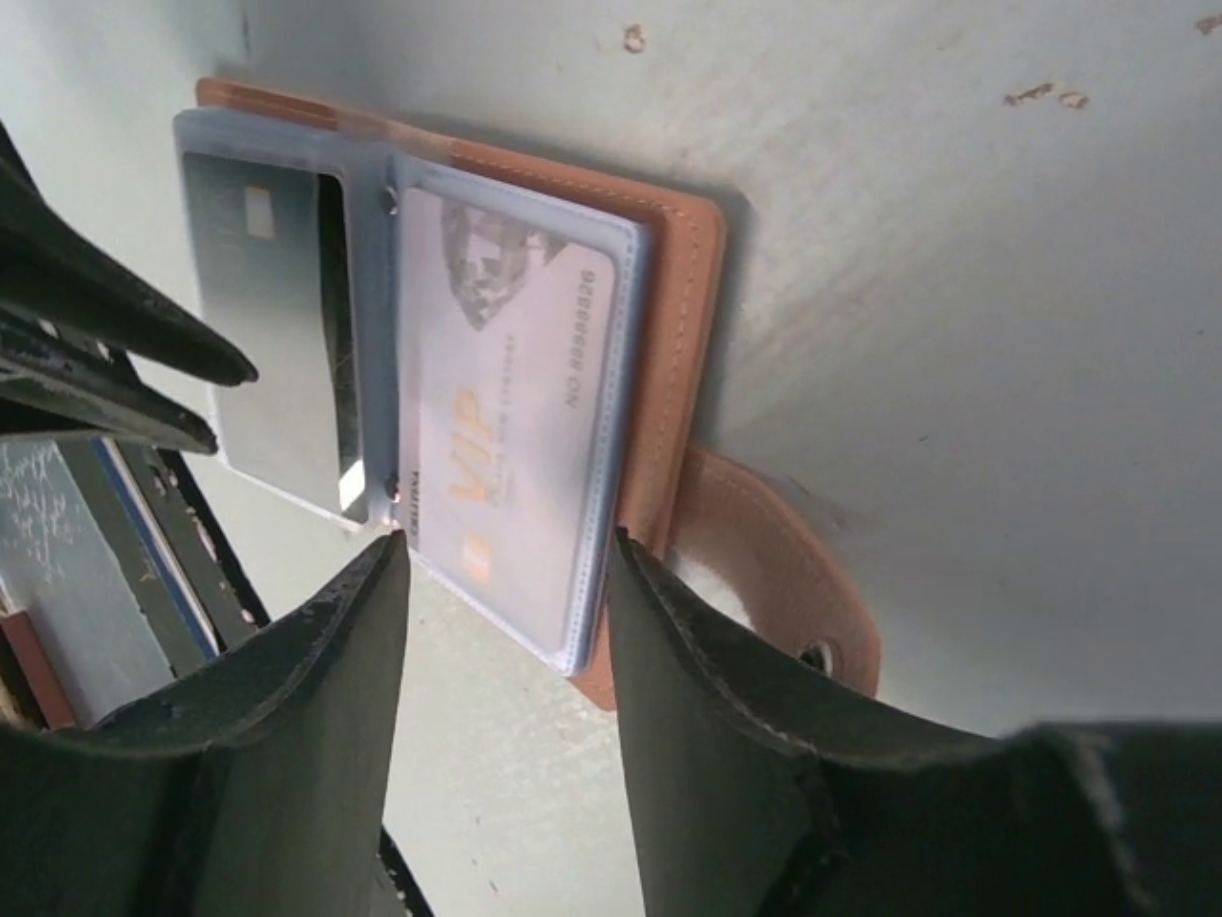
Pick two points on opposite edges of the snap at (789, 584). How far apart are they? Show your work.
True span ~ 4.4 cm
Edge pixels: (682, 477), (877, 672)
Span in pixels = sqrt((877 - 682)**2 + (672 - 477)**2) = 276 px
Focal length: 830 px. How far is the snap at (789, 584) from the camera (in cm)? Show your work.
Distance from the camera = focal length * true span / span in pixels = 830 * 4.4 / 276 = 13.2 cm
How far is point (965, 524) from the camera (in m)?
0.12
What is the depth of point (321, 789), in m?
0.08
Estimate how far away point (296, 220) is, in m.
0.18
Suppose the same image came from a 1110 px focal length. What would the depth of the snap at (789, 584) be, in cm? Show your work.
Distance from the camera = focal length * true span / span in pixels = 1110 * 4.4 / 276 = 17.7 cm
